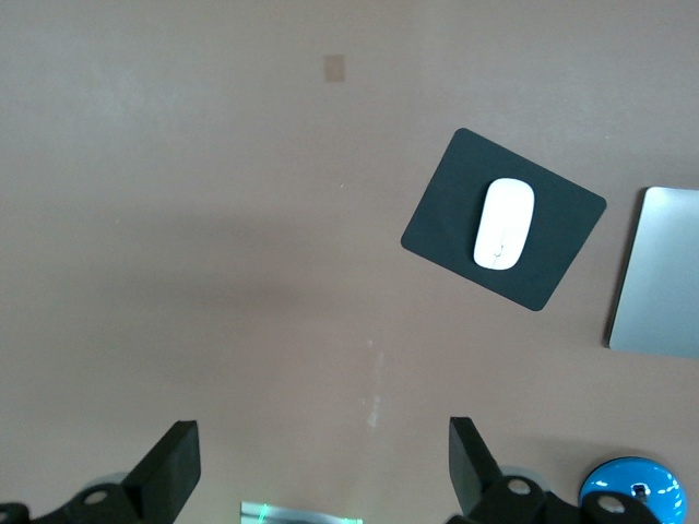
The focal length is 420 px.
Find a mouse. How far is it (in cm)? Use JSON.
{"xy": [508, 206], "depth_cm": 51.3}
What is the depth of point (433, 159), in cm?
52.0
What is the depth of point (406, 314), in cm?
56.9
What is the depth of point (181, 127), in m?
0.532
